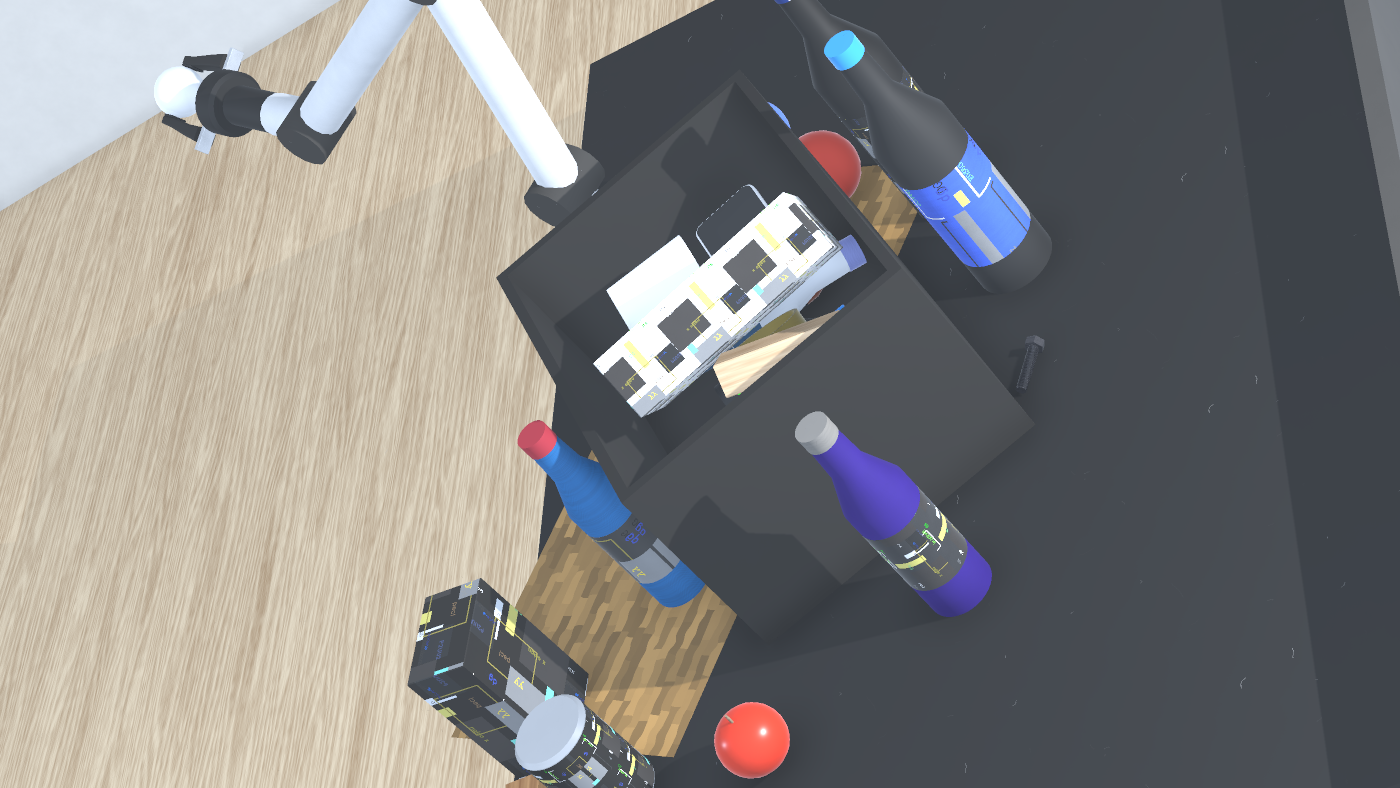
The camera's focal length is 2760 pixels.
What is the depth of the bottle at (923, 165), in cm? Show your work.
Actual size ≈ 7.5 cm
Edges: (898, 185), (966, 131)
Apparent size = √((966 − 898)² + (185 − 131)²) = 87 px
Depth = focal length × actual size / apparent size = 2760 × 7.5 / 87 = 237.9 cm
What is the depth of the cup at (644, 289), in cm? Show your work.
Actual size ≈ 8.4 cm
Edges: (618, 309), (691, 254)
Apparent size = √((691 − 618)² + (309 − 254)²) = 91 px
Depth = focal length × actual size / apparent size = 2760 × 8.4 / 91 = 254.8 cm
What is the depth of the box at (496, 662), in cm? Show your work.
Actual size ≈ 11.4 cm
Edges: (449, 720), (530, 623)
Apparent size = √((530 − 449)² + (720 − 623)²) = 126 px
Depth = focal length × actual size / apparent size = 2760 × 11.4 / 126 = 249.7 cm
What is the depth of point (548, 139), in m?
2.709
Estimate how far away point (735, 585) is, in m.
2.357
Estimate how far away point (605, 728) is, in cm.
234.2
